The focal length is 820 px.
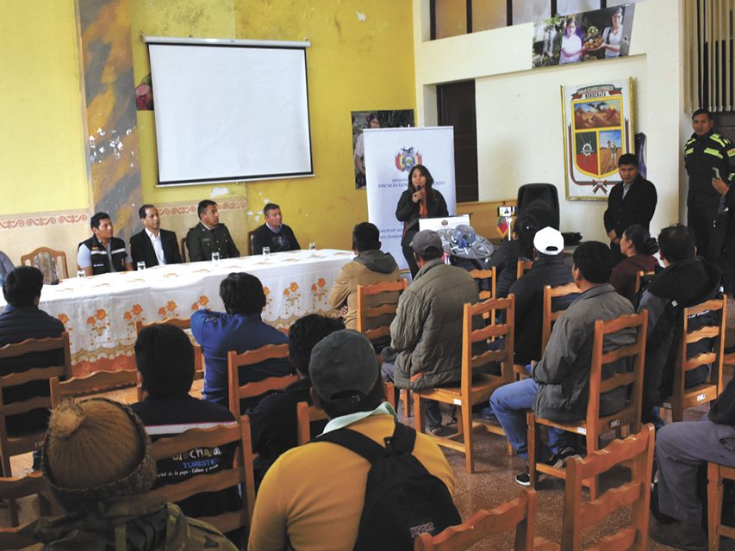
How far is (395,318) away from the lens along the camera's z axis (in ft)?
13.3

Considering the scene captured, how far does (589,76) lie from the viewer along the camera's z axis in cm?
804

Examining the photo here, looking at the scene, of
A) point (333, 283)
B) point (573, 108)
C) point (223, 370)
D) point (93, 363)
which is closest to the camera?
point (223, 370)

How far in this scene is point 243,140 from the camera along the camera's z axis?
334 inches

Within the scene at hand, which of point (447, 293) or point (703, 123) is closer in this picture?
point (447, 293)

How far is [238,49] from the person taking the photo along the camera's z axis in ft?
27.5

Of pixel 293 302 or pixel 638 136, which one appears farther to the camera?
pixel 638 136

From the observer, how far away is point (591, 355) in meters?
3.39

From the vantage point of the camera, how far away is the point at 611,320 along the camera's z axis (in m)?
3.32

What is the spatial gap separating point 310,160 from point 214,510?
6.84 metres

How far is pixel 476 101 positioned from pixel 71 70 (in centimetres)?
430

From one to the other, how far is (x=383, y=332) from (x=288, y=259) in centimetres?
226

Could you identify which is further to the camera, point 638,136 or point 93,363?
point 638,136

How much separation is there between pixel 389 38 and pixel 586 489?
6.94 meters

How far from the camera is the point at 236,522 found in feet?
7.84

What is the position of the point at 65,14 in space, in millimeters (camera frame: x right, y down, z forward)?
(-2722, -2354, 7464)

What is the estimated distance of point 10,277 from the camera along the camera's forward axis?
382cm

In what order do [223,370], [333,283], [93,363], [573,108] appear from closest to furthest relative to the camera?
[223,370], [93,363], [333,283], [573,108]

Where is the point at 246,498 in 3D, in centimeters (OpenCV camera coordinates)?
(-34, 64, 236)

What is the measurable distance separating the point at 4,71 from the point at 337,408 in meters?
6.39

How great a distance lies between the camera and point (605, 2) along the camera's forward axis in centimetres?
793

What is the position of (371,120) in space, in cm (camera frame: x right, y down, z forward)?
(5, -179, 952)

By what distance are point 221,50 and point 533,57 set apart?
317 centimetres
